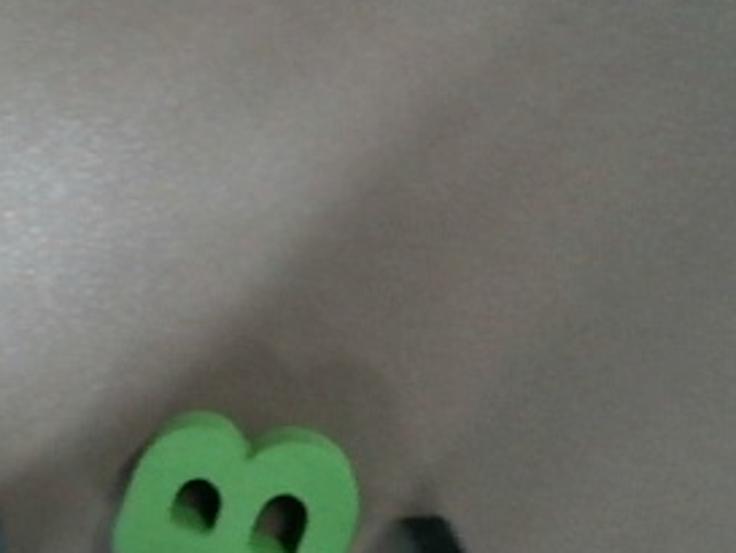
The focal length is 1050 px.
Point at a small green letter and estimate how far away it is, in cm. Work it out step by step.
Pixel: (243, 521)
Endpoints: (137, 469), (348, 543)
Size in pixels = √((348 - 137)² + (543 - 469)²) = 224 px
Physical size ≈ 3.0 cm
Depth = focal length · physical size / size in pixels = 1050 · 3.0 / 224 = 14.1 cm
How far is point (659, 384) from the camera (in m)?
0.145
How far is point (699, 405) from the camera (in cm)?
14.6
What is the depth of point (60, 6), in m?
0.139
